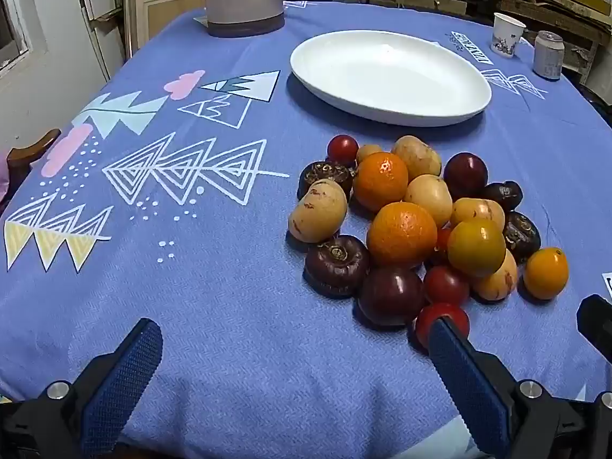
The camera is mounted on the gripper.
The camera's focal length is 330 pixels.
I'd like the distance from the camera to the paper cup. Report lengths in inches.
Answer: Roughly 18.7 inches.
How far from the camera would you say the can is? Report lengths in inches.
Answer: Roughly 16.6 inches.
Would the dark fruit at (338, 264) go between two walls 1 inch apart? Answer yes or no.
Answer: No.
Work out which of the white oval plate and the dark fruit at (338, 264) is closer to the camera.
Answer: The dark fruit.
